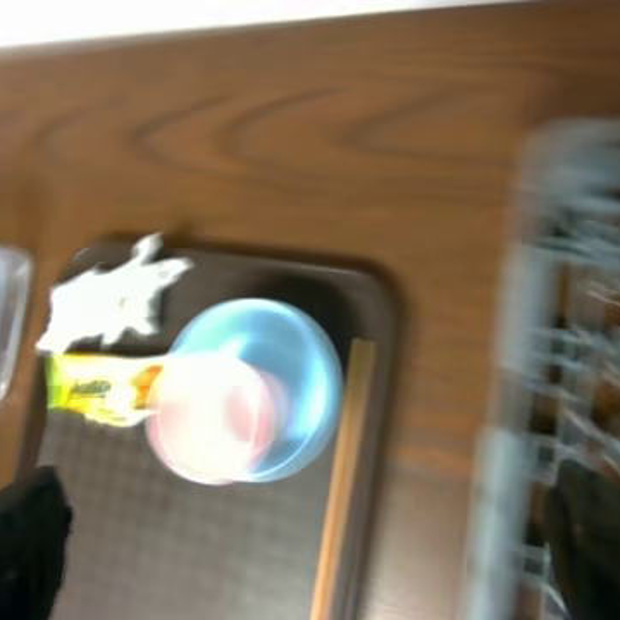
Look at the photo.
Going by the picture, should the black tray near <188, 550> be shifted left or right to make it more off-centre? Answer: left
If the camera had to dodge the black tray near <188, 550>, which way should it dodge, right or left? Answer: right
